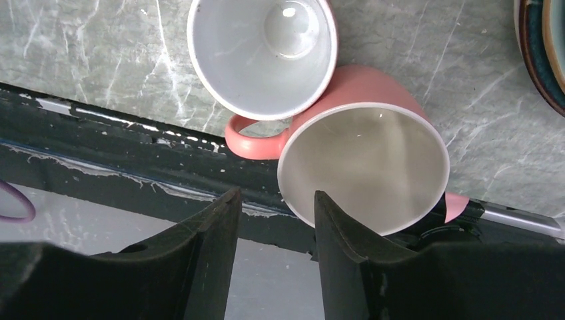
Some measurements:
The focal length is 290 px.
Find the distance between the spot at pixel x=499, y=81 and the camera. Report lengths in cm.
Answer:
20.6 centimeters
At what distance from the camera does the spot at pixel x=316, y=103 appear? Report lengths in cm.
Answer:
13.9 centimeters
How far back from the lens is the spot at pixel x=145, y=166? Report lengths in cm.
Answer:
28.9 centimeters
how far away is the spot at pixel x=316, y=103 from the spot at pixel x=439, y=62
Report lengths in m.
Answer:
0.122 meters
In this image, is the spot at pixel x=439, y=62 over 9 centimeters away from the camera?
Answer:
Yes
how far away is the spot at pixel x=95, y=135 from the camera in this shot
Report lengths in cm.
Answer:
27.8 centimeters
